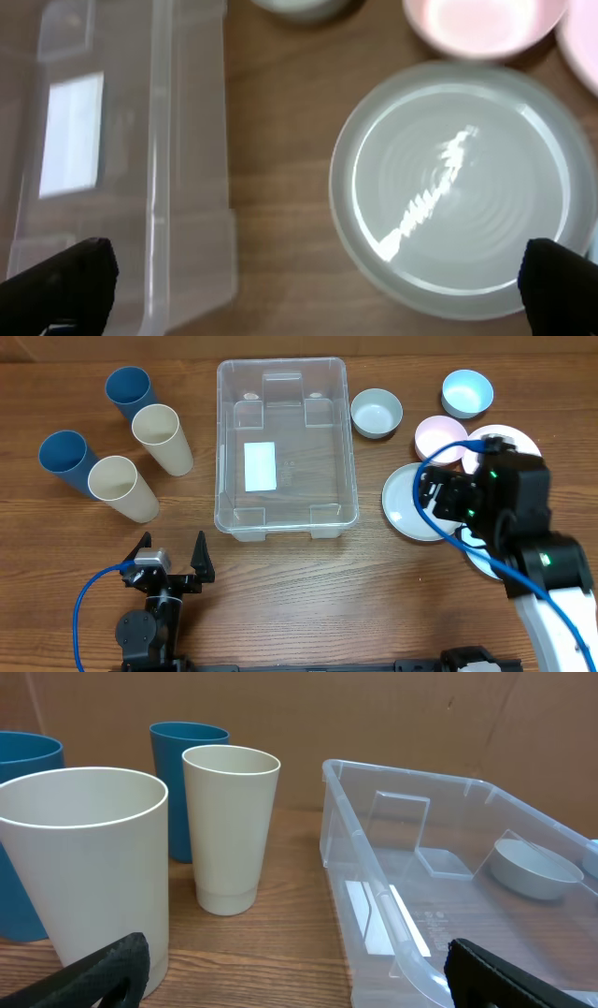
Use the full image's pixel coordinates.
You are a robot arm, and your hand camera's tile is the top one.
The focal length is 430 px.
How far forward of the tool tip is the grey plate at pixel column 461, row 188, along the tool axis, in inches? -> 7.8
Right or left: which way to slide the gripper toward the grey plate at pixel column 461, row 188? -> right
